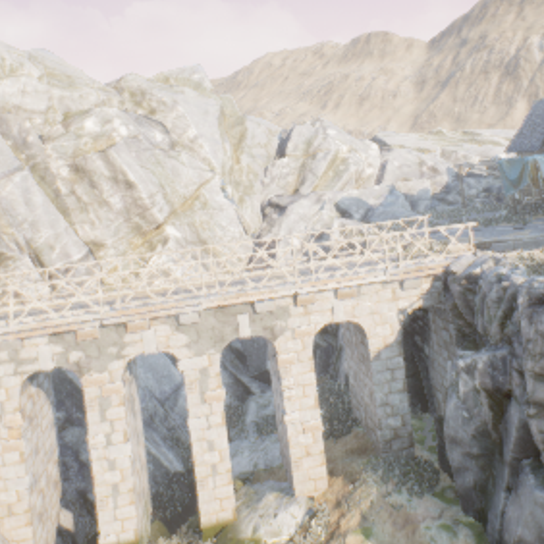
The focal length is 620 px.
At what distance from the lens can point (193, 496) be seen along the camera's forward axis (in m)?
25.5

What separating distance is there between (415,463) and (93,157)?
23.7 meters

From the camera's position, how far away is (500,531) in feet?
56.1

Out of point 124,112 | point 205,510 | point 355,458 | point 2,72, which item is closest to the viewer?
point 205,510

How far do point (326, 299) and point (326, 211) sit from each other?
18.3m

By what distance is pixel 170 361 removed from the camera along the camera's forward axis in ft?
107

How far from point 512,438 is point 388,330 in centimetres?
574

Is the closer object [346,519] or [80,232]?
[346,519]

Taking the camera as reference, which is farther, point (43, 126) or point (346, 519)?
point (43, 126)

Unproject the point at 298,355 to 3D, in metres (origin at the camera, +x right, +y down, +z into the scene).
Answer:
(0.89, 2.52, 20.79)

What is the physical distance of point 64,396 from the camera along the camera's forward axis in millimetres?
26936

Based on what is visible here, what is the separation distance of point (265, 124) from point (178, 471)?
87.3 ft

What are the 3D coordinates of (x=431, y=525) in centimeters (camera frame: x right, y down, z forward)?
(444, 675, 1844)

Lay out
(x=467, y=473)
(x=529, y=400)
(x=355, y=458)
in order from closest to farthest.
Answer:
1. (x=529, y=400)
2. (x=467, y=473)
3. (x=355, y=458)

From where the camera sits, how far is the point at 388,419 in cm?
2145

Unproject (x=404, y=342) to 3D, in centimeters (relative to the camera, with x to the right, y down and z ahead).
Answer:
(524, 256, 2496)

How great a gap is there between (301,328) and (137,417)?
6987 mm

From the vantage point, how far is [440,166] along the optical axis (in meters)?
43.8

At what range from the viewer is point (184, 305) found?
65.1 feet

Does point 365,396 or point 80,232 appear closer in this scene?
point 365,396

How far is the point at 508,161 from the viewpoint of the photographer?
101 feet

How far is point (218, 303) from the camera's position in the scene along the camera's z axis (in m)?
20.0

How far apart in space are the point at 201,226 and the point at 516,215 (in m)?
17.8
